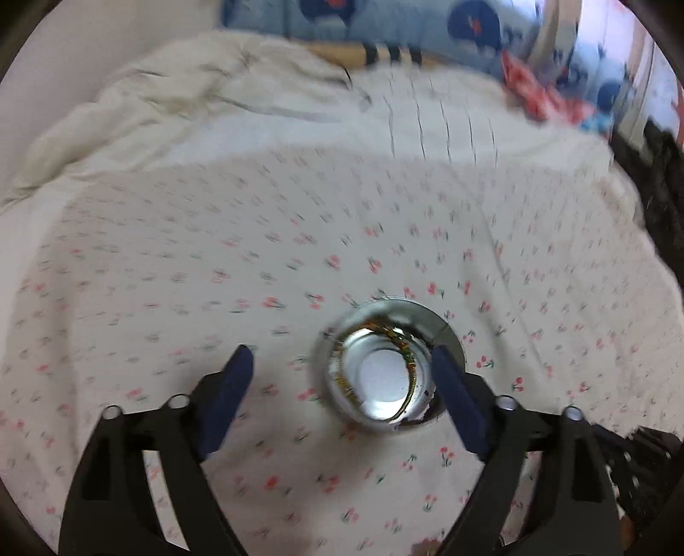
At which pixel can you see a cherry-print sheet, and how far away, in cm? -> (256, 265), 25.0 cm
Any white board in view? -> No
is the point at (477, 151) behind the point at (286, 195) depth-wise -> Yes
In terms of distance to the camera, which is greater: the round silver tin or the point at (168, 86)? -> point at (168, 86)
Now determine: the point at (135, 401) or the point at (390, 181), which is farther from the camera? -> point at (390, 181)
